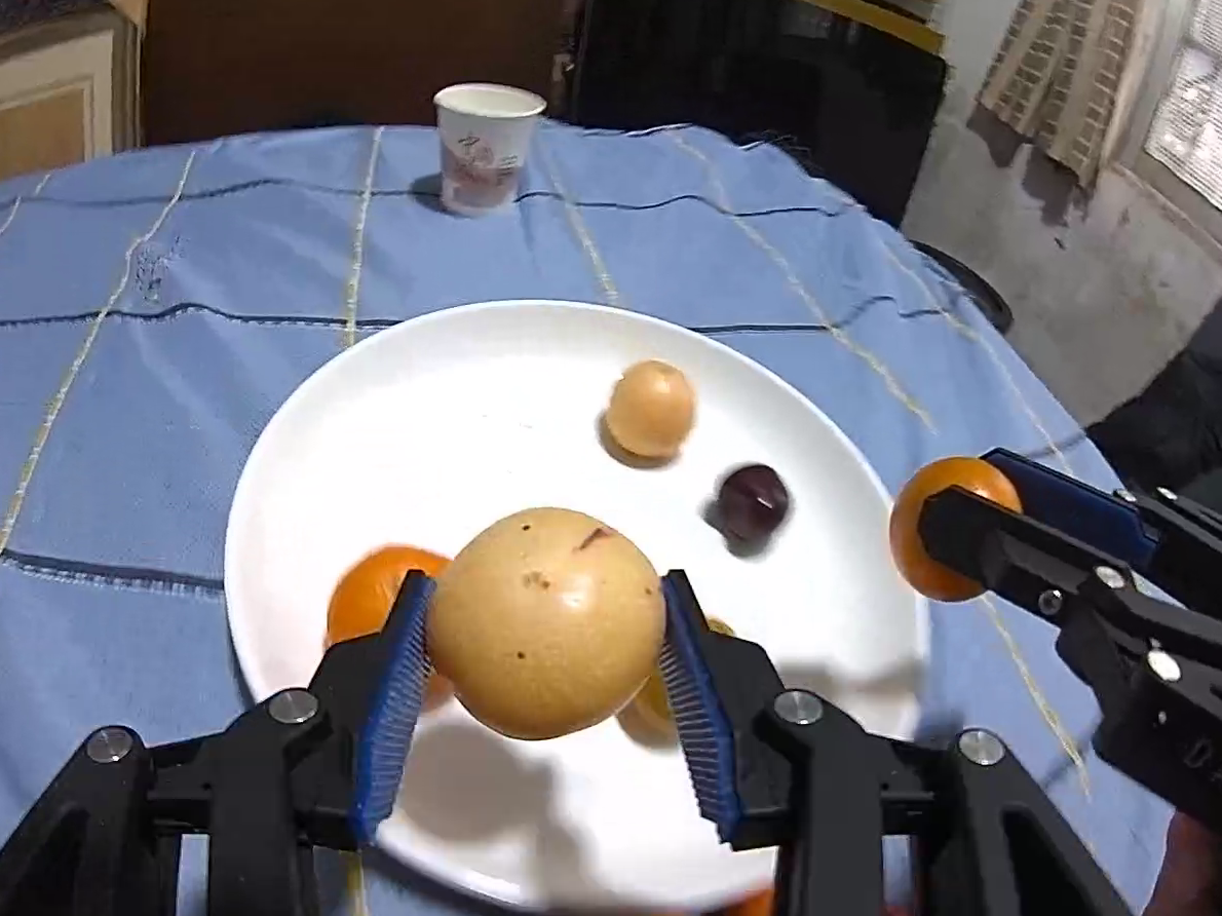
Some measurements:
Which is smaller in the real world: the tan round fruit near (549, 615) or the paper cup?
tan round fruit

Which way in the image, up or down, should the robot move the tan round fruit near (549, 615) to put it at the white plate near (458, 420)?
up

Which is it for the paper cup to reach the tan round fruit near (549, 615): farther from the camera, or closer to it?
closer

The paper cup stays where it is. Does the white plate near (458, 420) need to move up or down in the image to get there?
up

If the white plate near (458, 420) were pushed to the tan round fruit near (549, 615), would it move closer to the viewer or farther from the viewer?
closer

